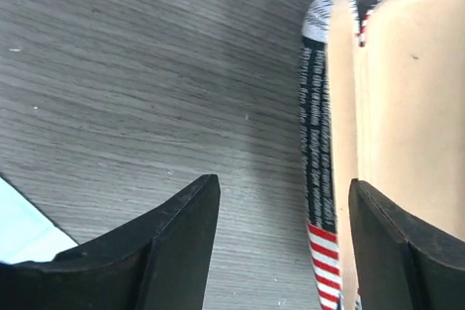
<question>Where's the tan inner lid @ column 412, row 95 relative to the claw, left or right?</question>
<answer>Right</answer>
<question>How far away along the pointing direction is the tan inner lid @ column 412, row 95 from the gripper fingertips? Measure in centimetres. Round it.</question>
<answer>5 centimetres</answer>
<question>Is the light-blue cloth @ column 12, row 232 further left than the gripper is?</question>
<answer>Yes</answer>
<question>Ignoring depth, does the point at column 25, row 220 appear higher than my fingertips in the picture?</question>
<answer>No</answer>
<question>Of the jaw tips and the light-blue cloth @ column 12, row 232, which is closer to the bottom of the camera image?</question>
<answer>The light-blue cloth @ column 12, row 232</answer>
